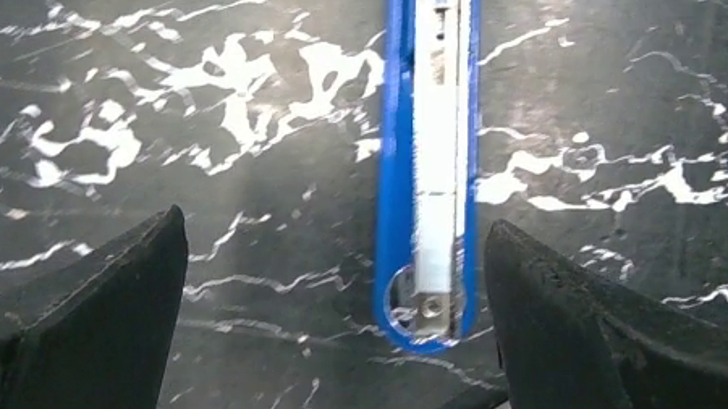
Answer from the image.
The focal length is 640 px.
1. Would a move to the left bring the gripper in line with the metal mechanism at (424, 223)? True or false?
False
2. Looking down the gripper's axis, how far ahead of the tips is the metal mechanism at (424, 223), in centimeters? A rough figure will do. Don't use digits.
Three centimetres
